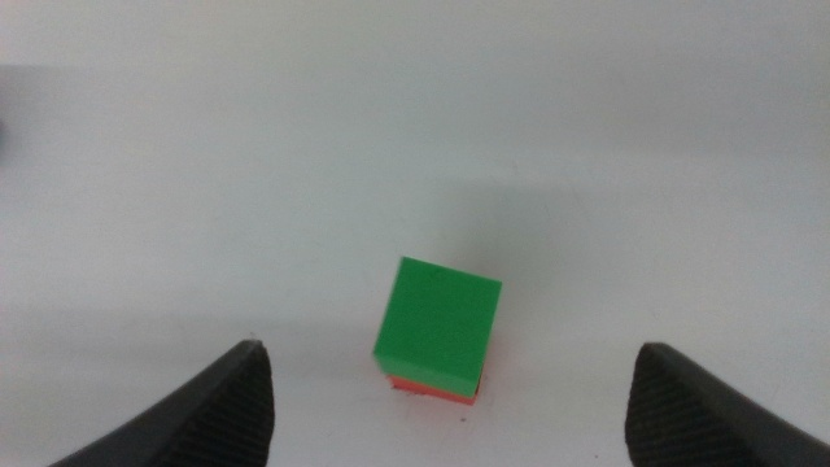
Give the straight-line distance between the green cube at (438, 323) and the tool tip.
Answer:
~6.3 in
